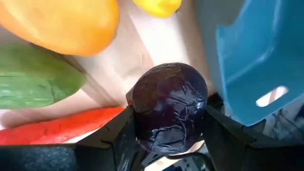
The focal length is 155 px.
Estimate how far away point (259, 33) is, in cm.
21.7
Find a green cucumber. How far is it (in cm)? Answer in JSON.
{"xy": [33, 83], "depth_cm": 11.9}
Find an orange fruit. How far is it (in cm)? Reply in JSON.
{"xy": [62, 24], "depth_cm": 9.0}
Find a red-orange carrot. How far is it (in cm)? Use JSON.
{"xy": [47, 130], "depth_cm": 17.1}
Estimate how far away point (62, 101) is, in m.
0.182
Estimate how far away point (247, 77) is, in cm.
24.8
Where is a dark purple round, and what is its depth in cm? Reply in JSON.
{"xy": [169, 107], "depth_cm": 8.7}
